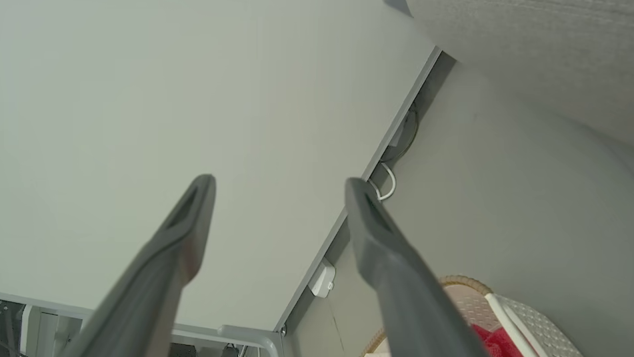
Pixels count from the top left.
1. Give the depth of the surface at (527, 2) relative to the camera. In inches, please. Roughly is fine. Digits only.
8
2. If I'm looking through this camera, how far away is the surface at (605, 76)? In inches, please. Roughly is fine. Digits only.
8
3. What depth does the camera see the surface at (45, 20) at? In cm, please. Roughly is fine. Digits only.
49
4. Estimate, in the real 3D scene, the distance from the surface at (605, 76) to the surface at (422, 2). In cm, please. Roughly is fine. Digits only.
20
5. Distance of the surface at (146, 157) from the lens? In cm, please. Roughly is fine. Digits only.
64
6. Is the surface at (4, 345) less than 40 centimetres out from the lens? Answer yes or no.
no
